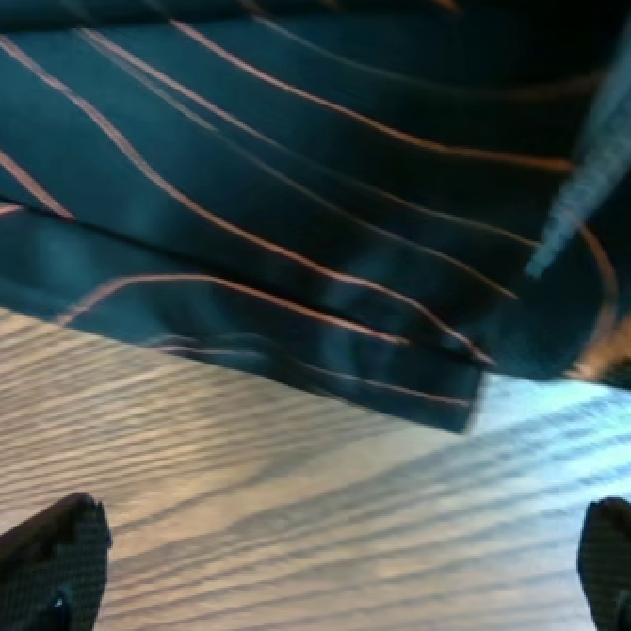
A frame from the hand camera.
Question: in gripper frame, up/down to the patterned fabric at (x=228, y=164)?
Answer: 51 millimetres up

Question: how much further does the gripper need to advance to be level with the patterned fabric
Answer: 26 millimetres

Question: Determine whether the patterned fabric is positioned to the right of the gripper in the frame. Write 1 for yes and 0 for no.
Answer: 0

